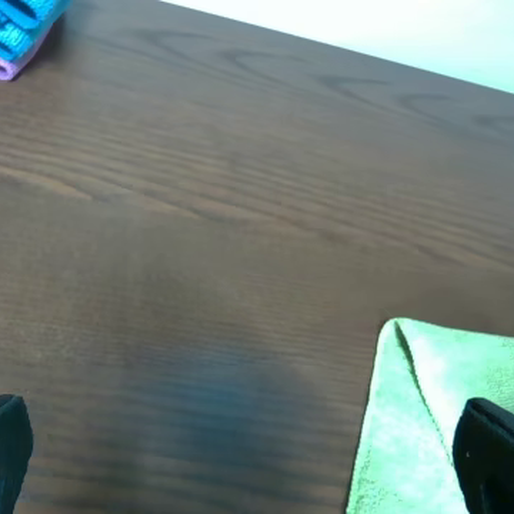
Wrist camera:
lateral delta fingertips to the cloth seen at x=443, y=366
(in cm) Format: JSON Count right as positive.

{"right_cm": 12.2}

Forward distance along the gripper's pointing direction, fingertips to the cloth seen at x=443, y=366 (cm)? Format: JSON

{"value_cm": 14.9}

